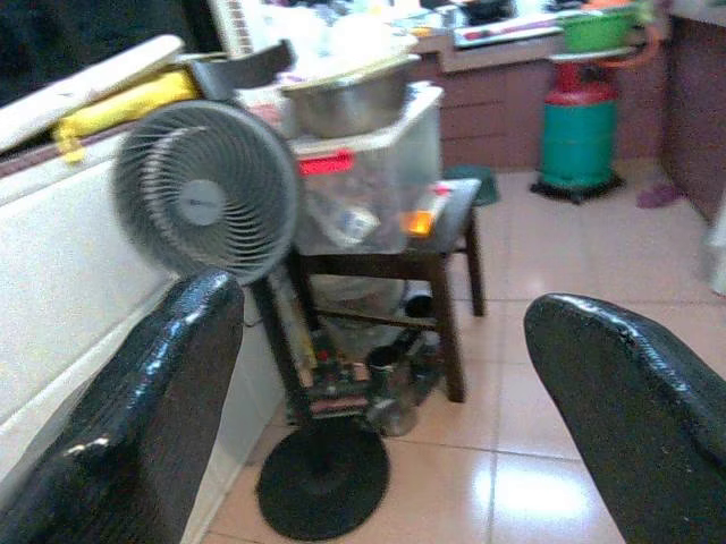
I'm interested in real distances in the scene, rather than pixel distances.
the spot at [61, 337] to the spot at [403, 354] dist: 0.651 m
camera depth of the spot at [297, 387]: 0.887 m
deeper object, the spot at [403, 354] vs the spot at [253, 180]: the spot at [403, 354]
farther item, the spot at [134, 65] vs the spot at [61, 337]: the spot at [134, 65]
the spot at [328, 170] distance to camera: 0.852 m
the spot at [245, 68] / the spot at [134, 65] distance: 0.254 m
line length the spot at [328, 170] to the spot at [253, 180]: 0.263 m
